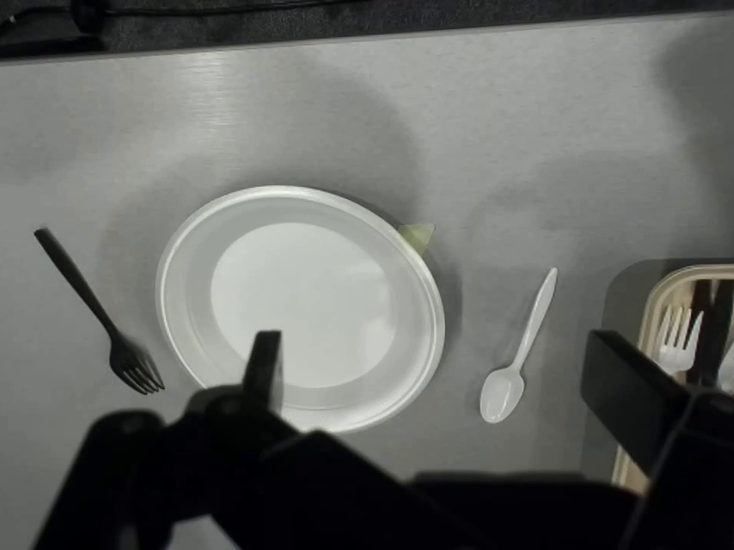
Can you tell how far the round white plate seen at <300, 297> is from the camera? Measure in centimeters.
44.3
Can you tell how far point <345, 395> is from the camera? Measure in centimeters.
48.2
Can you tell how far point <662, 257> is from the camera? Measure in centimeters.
40.1
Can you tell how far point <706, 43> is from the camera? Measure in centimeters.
33.8
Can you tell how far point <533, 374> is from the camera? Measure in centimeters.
45.7
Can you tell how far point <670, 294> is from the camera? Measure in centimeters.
39.9
